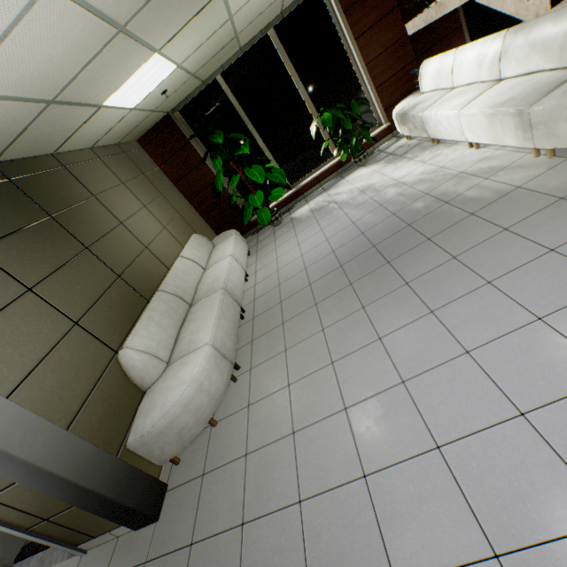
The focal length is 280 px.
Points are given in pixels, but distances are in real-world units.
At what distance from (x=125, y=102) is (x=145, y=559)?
17.4ft

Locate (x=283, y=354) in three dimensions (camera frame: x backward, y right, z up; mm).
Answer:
(-3229, -5, -812)

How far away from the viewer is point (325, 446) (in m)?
2.15

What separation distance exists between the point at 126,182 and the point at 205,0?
3.11 metres

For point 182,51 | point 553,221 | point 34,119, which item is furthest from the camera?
point 182,51

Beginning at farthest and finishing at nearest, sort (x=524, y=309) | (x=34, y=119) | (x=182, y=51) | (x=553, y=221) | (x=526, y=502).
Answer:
1. (x=182, y=51)
2. (x=34, y=119)
3. (x=553, y=221)
4. (x=524, y=309)
5. (x=526, y=502)

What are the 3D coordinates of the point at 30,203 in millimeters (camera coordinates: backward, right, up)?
(-3184, -2840, 900)

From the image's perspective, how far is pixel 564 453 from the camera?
1407mm

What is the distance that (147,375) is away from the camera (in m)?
3.12

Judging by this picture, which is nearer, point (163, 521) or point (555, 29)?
point (163, 521)

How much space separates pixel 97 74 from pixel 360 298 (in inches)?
143

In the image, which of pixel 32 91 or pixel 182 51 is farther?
pixel 182 51

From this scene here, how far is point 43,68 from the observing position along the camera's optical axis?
2.31 meters

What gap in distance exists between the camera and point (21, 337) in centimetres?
240

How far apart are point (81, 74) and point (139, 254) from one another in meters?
2.28

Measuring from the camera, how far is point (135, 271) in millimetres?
4098

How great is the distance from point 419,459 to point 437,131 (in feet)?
16.0

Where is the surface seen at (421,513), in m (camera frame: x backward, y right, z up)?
(-1.55, 0.76, -1.26)

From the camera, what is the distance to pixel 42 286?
2801 millimetres

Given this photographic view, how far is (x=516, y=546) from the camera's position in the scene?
1284mm

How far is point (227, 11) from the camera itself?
381 cm

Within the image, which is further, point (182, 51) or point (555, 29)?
point (182, 51)

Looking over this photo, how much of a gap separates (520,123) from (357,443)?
364cm
